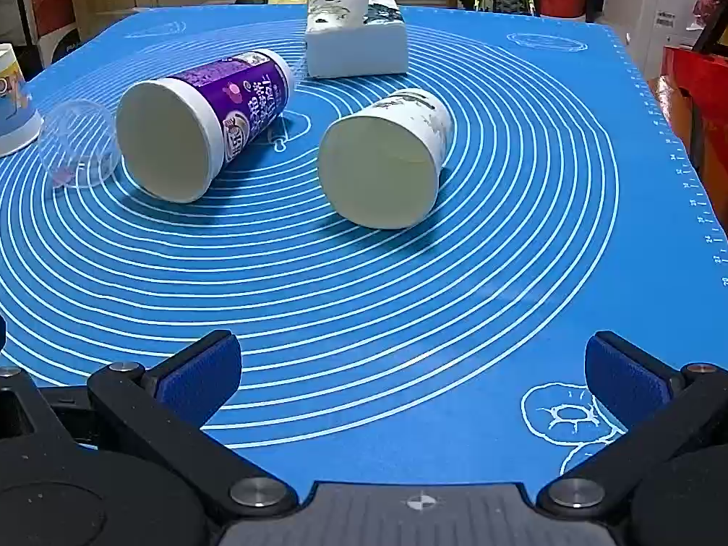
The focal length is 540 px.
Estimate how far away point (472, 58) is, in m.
0.53
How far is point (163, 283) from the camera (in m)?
0.27
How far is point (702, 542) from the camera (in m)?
0.04
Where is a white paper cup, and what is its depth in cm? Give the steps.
Pixel: (380, 158)
Endpoints: (322, 139), (440, 170)
Size in pixels = √((440 − 322)² + (170 − 139)²) = 122 px
Actual size ≈ 6.6 cm
Distance = focal length × actual size ÷ size in pixels = 540 × 6.6 ÷ 122 = 29.2 cm
